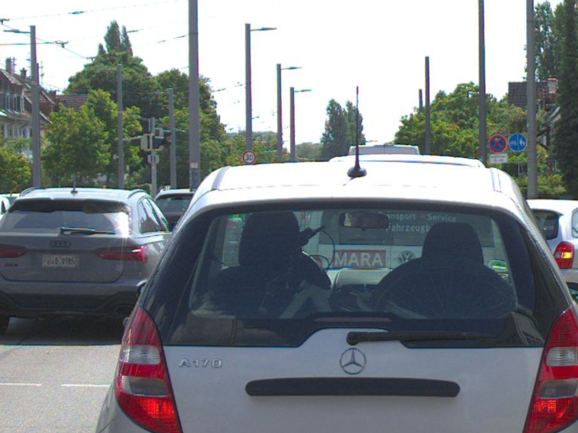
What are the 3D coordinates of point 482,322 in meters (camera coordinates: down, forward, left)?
(0.33, 6.86, -0.60)

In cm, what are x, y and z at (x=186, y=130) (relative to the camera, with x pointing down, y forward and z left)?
(-238, 6161, 285)

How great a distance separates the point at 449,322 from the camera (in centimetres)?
683

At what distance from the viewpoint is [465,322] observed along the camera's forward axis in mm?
6812

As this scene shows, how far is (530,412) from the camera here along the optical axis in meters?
6.83

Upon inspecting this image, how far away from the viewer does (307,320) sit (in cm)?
783

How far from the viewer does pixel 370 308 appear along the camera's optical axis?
25.6 ft

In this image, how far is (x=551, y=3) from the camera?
71.9 m

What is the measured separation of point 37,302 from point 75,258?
549mm

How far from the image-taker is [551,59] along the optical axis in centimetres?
7184

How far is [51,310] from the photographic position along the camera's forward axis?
69.2ft

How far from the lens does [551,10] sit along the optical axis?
71.8 meters

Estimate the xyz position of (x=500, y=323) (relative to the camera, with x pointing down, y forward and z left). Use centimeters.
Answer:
(33, 694, -67)
